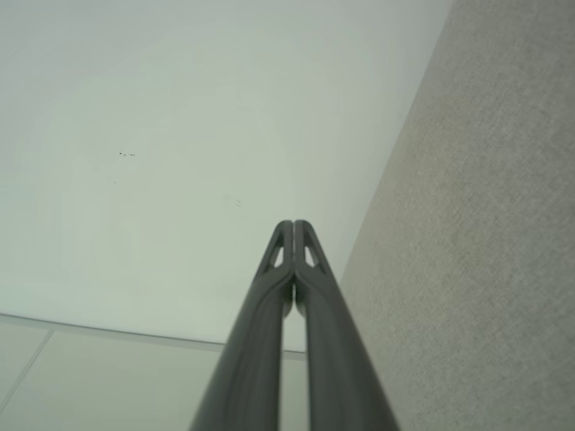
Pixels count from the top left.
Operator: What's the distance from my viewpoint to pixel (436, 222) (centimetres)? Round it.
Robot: 25 centimetres
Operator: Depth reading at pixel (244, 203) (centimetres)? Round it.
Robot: 70 centimetres
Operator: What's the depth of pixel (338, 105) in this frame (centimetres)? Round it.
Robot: 55 centimetres
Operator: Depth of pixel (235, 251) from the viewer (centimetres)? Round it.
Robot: 80 centimetres
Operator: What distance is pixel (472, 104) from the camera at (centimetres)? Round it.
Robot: 23 centimetres
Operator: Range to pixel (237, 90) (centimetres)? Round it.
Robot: 55 centimetres
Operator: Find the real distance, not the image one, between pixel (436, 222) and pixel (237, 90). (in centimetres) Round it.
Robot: 44 centimetres
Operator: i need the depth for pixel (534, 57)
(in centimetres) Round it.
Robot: 17 centimetres
